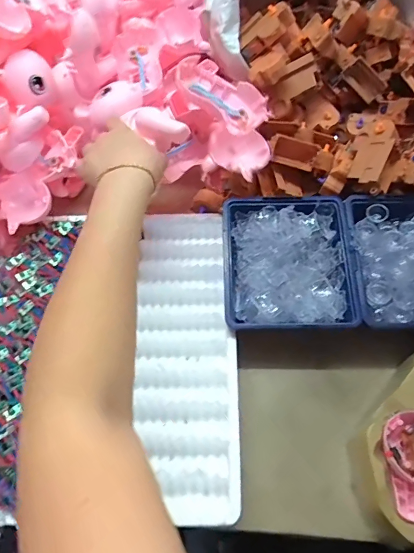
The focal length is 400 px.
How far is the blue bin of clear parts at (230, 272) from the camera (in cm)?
46.5
